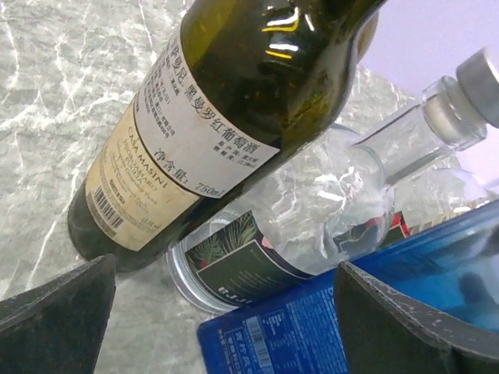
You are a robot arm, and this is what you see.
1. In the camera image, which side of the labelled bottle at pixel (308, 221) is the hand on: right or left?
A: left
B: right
A
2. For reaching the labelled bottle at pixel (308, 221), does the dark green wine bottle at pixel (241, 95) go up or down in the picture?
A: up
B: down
B
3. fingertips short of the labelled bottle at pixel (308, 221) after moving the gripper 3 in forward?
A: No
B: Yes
A
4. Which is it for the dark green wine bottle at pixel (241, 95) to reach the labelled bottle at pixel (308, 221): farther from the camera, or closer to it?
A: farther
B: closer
A
